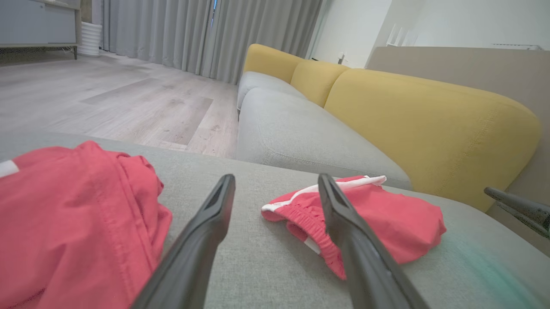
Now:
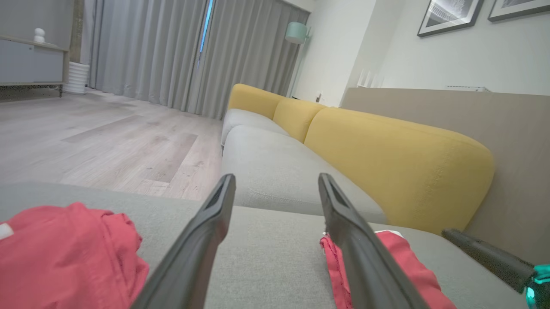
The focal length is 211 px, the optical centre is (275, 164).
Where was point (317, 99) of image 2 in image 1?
[339, 61]
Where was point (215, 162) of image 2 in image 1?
[232, 126]
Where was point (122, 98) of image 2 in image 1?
[136, 61]
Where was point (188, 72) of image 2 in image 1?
[201, 32]
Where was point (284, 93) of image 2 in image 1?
[303, 54]
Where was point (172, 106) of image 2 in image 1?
[186, 69]
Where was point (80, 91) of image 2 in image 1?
[95, 53]
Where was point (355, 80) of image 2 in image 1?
[385, 38]
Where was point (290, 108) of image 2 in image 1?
[310, 70]
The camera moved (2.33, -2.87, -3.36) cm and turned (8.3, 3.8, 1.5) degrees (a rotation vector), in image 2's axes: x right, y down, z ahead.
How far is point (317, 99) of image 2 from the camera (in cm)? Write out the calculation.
In image 1: (339, 61)
Lens distortion: small
Corrected for the turn = (339, 61) rotated by (-8.3, -3.8, -1.5) degrees = (319, 97)
Disparity in x = 319 - 317 = 2 px, too small to triangulate
Estimated depth: about 239.4 cm
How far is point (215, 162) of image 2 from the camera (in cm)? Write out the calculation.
In image 1: (232, 126)
Lens distortion: small
Corrected for the turn = (232, 126) rotated by (-8.3, -3.8, -1.5) degrees = (217, 158)
Disparity in y = 158 - 162 = -4 px, too small to triangulate
Estimated depth: about 164.4 cm
